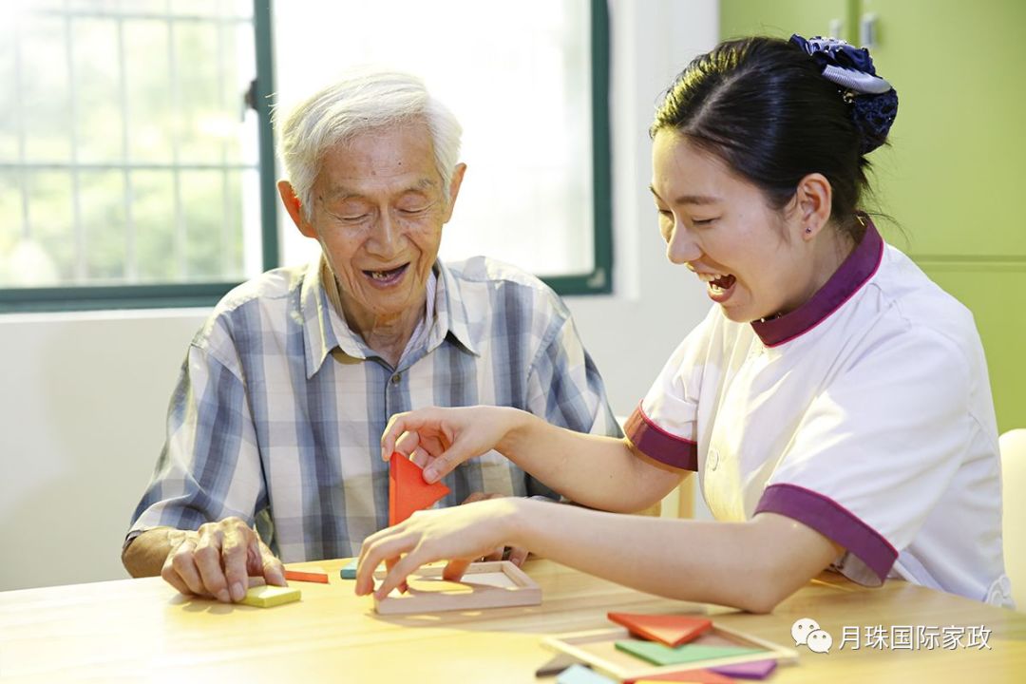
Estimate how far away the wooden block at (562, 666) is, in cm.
110.4
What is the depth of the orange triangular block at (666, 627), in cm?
117.4
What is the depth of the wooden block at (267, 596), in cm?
136.4
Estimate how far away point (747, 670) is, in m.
1.075
